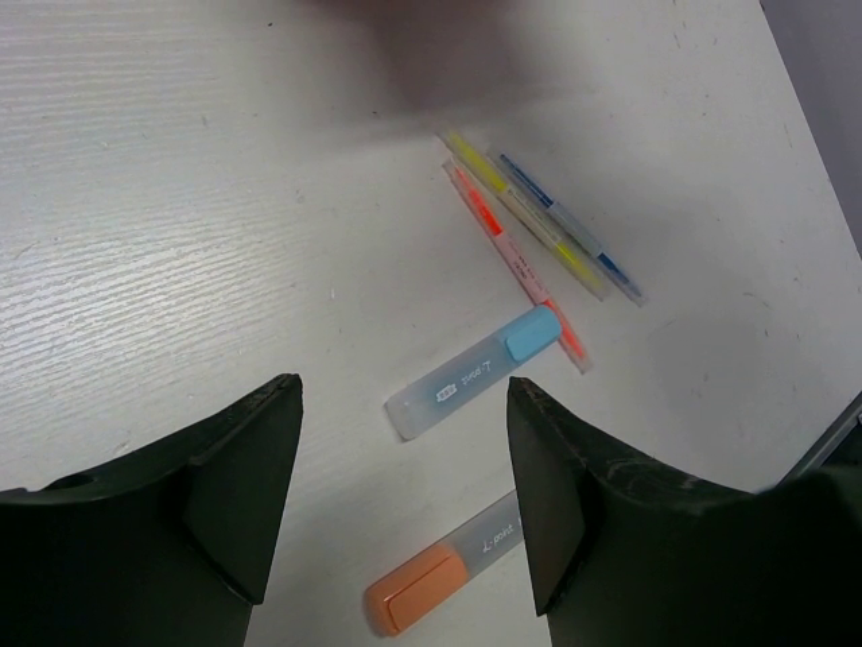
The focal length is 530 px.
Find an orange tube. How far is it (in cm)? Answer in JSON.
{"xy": [438, 587], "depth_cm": 24.0}
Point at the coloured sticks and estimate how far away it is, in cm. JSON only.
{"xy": [550, 235], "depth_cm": 33.0}
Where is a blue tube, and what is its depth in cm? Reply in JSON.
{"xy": [474, 374], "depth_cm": 27.4}
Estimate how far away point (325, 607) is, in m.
0.23
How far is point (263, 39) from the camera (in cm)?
26.4
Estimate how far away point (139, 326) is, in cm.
21.4
